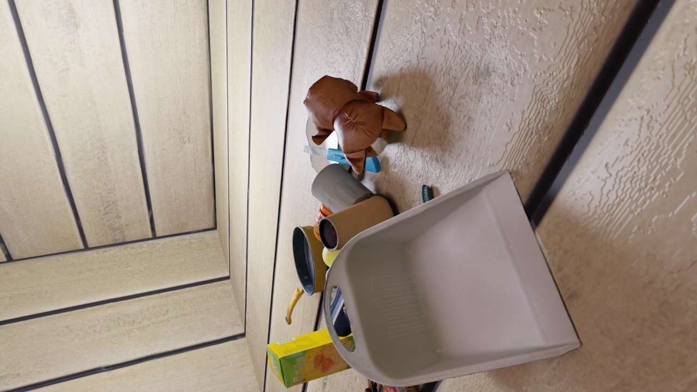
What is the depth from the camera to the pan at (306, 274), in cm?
145.0
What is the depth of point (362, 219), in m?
0.856
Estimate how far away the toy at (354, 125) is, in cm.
88.7
